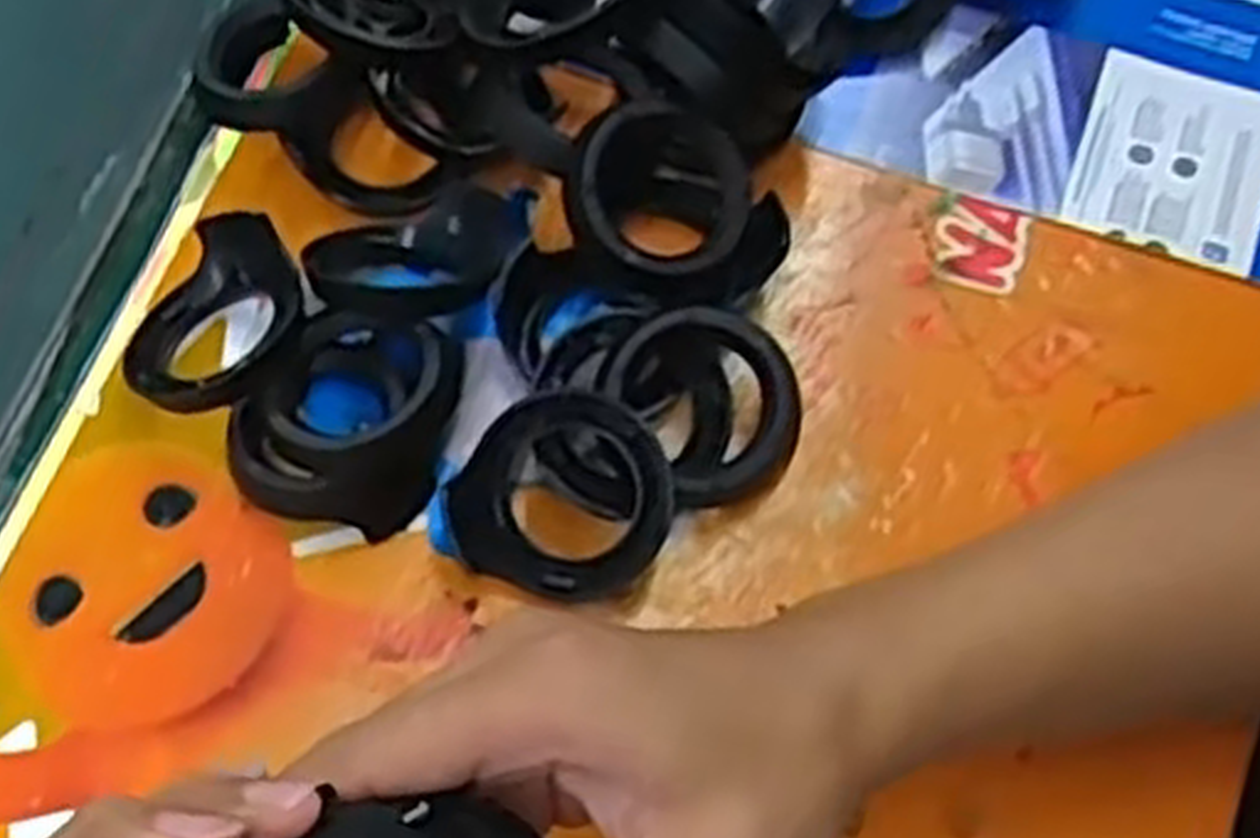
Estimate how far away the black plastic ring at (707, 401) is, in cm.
45.8
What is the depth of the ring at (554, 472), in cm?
44.4
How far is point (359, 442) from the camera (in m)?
0.439
